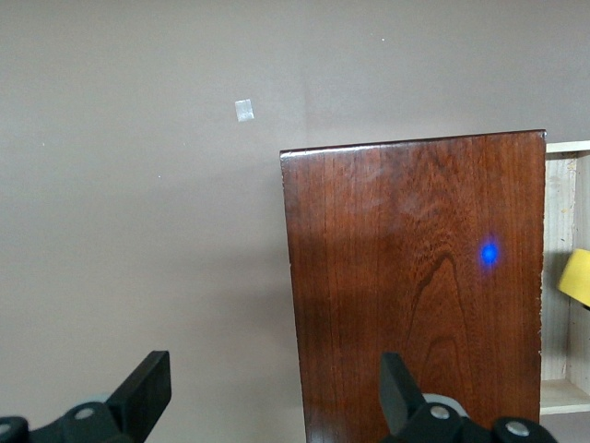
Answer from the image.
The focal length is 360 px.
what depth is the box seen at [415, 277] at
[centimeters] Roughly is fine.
36cm.
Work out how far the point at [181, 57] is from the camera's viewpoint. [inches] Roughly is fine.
21in.
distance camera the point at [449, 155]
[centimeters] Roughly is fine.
34cm.
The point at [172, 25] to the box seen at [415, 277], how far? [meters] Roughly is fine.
0.49m.
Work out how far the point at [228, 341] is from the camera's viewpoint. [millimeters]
599mm.
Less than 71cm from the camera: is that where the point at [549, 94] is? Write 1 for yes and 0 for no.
1
